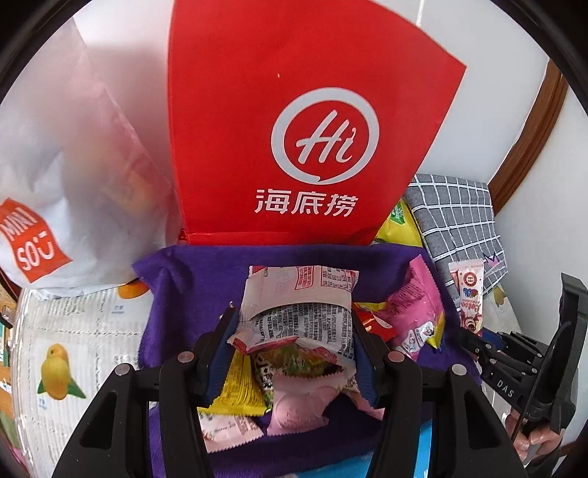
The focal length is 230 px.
[request] How much farther from the viewer is the pink packet at pixel (415, 316) than the white printed snack packet at pixel (297, 302) (inches)? Return JSON.
[reply] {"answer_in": 3}
[request] What is the true 3D distance from the red paper bag at pixel (294, 128) to the spot at (440, 94) (inches)? Return JSON.
[reply] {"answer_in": 5}
[request] 4 in — is the purple cloth at pixel (184, 293) closer than that to the camera? Return JSON.
[reply] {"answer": false}
[request] Calculate the distance from the spot at (180, 308) to the white printed snack packet at pixel (297, 302). (Unit: inches) Return JSON.
[reply] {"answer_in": 5}
